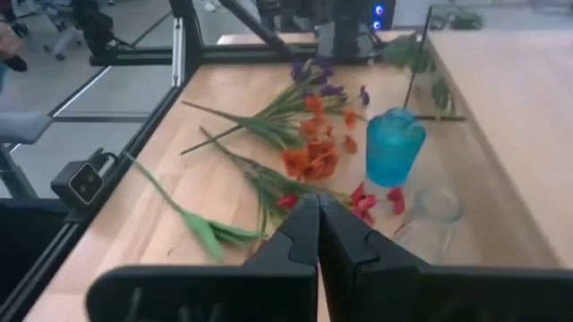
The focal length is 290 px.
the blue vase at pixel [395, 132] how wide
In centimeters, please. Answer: It's about 6.2 centimeters across.
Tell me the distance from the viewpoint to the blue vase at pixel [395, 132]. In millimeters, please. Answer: It's about 341 millimeters away.
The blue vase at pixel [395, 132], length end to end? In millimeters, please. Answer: Somewhere around 101 millimeters.
